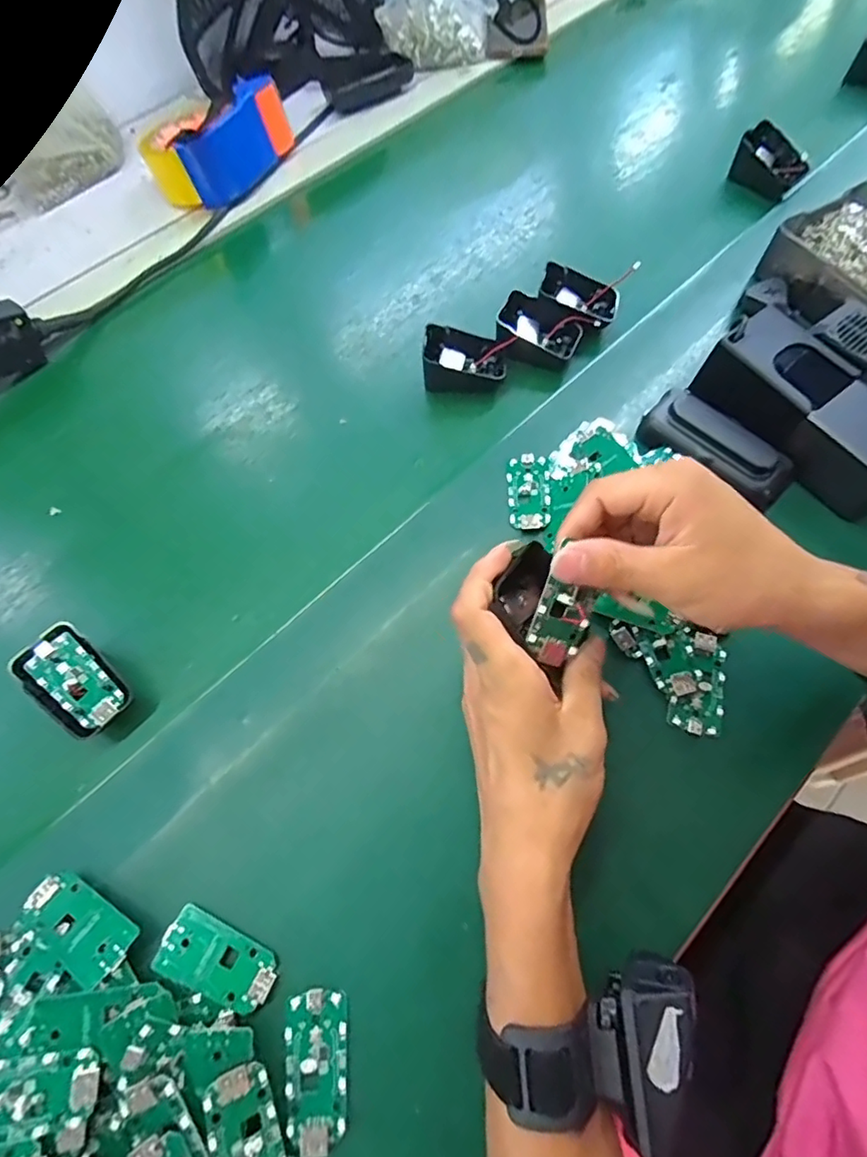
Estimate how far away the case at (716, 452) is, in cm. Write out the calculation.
Endpoints: (650, 410), (781, 493)
Real size ≈ 11.4 cm
Apparent size = √((781 − 650)² + (493 − 410)²) = 155 px
Focal length ≈ 550 px
Depth = focal length × real size ÷ apparent size = 550 × 11.4 ÷ 155 = 40.5 cm
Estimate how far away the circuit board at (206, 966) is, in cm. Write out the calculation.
Endpoints: (163, 935), (272, 989)
Real size ≈ 6.5 cm
Apparent size = √((272 − 163)² + (989 − 935)²) = 122 px
Depth = focal length × real size ÷ apparent size = 550 × 6.5 ÷ 122 = 29.3 cm
